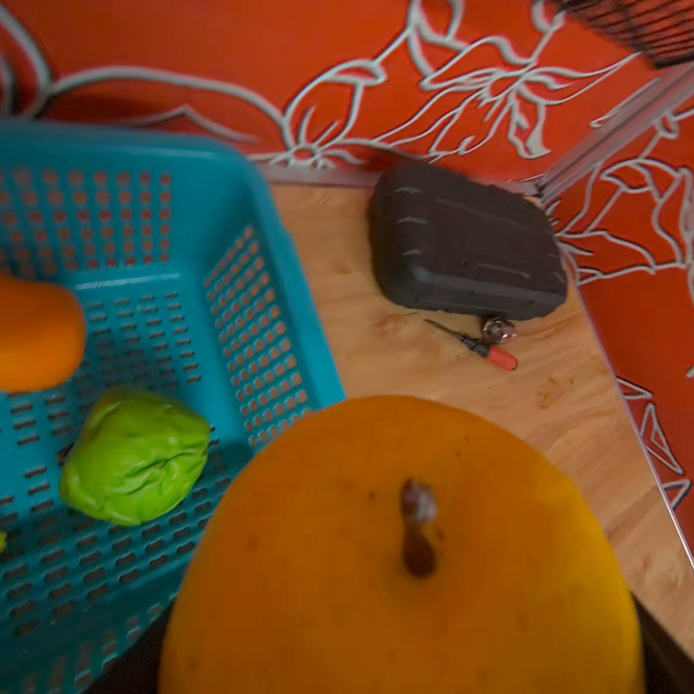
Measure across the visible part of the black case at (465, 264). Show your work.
Actual span ≈ 13.9 cm
Opposite edges: (460, 312), (475, 182)
Span in pixels = sqrt((475 - 460)^2 + (312 - 182)^2) = 131 px
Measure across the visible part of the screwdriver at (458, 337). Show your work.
Actual span ≈ 12.1 cm
Opposite edges: (424, 320), (516, 366)
Span in pixels = sqrt((516 - 424)^2 + (366 - 320)^2) = 103 px
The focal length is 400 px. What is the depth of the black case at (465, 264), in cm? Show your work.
Depth = focal length * actual span / span in pixels = 400 * 13.9 / 131 = 42.4 cm
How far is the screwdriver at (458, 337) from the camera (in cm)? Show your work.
Depth = focal length * actual span / span in pixels = 400 * 12.1 / 103 = 47.0 cm
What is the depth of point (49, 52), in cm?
25.0
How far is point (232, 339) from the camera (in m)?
0.281
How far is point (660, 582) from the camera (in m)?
0.501
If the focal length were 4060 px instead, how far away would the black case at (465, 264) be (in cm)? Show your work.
Depth = focal length * actual span / span in pixels = 4060 * 13.9 / 131 = 430.8 cm
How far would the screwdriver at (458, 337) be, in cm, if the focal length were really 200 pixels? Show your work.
Depth = focal length * actual span / span in pixels = 200 * 12.1 / 103 = 23.5 cm
